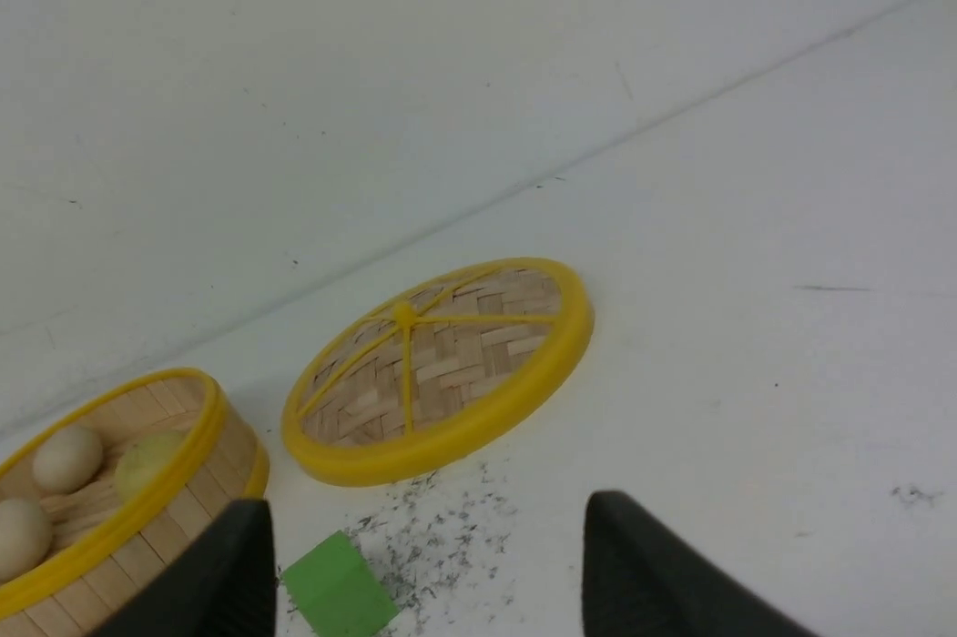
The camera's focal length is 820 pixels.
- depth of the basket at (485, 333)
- 0.51 m from the camera.
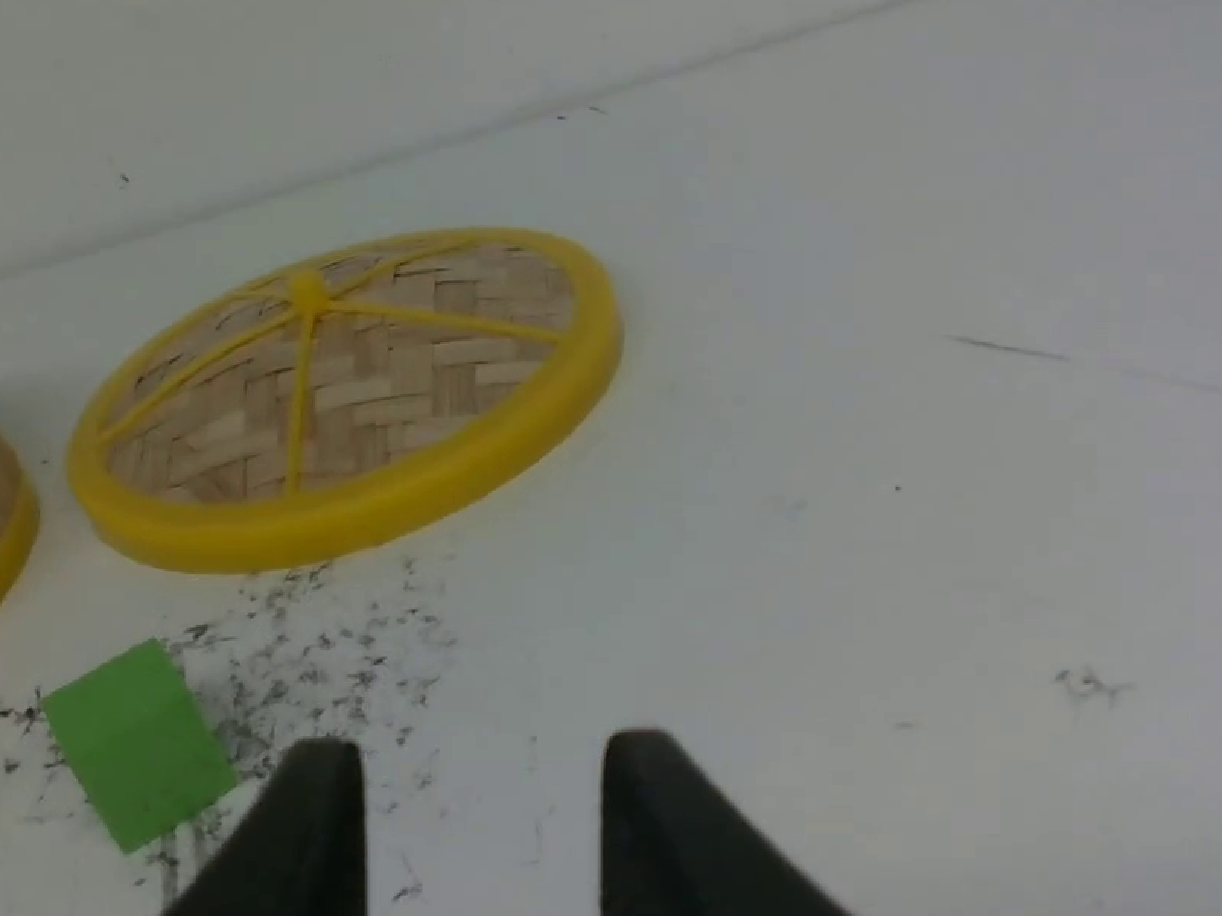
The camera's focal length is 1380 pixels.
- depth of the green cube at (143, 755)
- 0.36 m from the camera.
